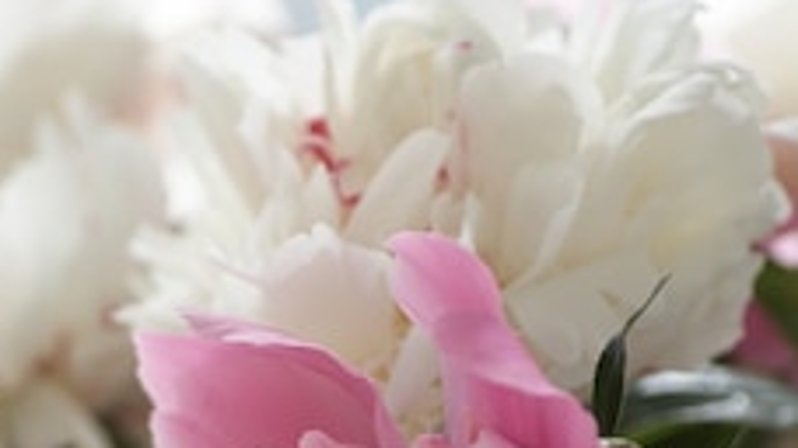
From the lens, point (1, 250) is about 0.863 meters away.
The range from the camera to the white peony flower located at (474, 166) is 0.751 meters.
From the viewpoint of this photo, point (621, 92) is 0.757 meters away.
The distance from the camera to point (190, 260) is 0.790 meters.
The camera sees point (659, 323) at a depth of 0.757 meters.
